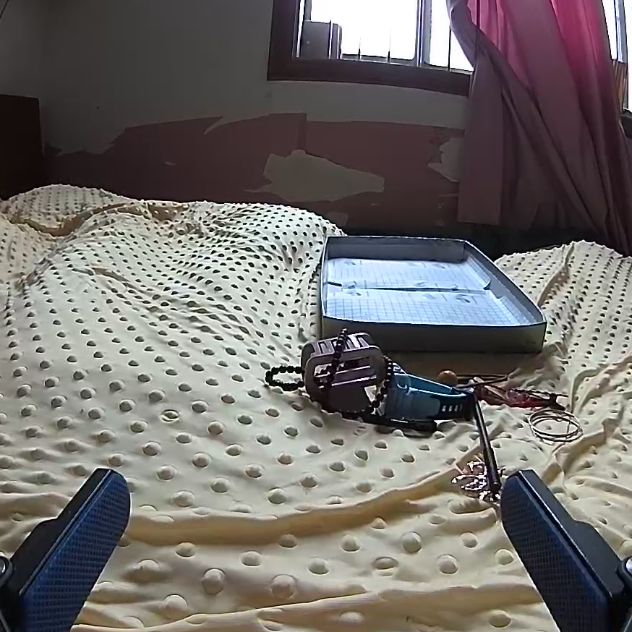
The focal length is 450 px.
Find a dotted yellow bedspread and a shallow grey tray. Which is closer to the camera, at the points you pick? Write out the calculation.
Dotted yellow bedspread: at (300, 608), depth ≈ 16.0 cm
Shallow grey tray: at (421, 295), depth ≈ 58.2 cm
Compare the depths: 16.0 < 58.2
Closer to the camera: dotted yellow bedspread
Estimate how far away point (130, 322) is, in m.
0.383
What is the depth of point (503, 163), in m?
1.201
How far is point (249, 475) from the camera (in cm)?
23.9
